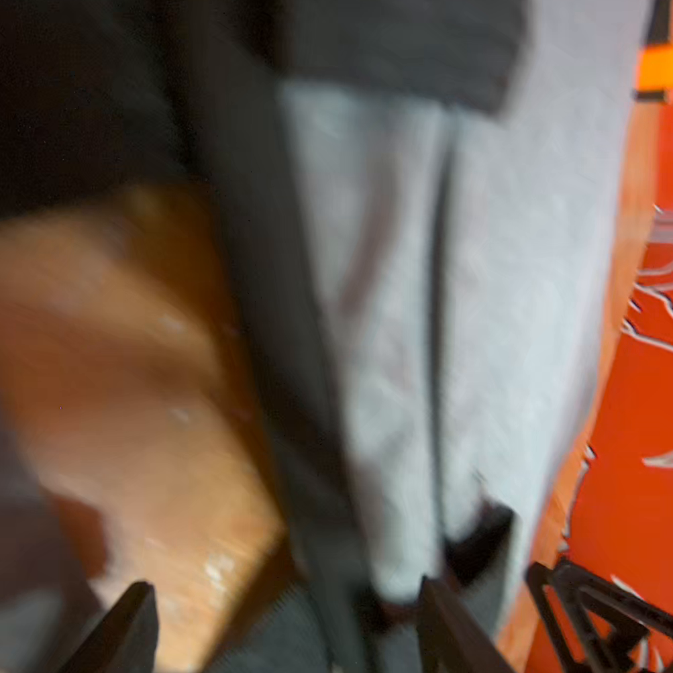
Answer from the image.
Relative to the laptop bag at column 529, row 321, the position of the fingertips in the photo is lower.
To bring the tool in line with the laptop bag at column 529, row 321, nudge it right.
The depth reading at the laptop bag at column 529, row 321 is 145 mm.
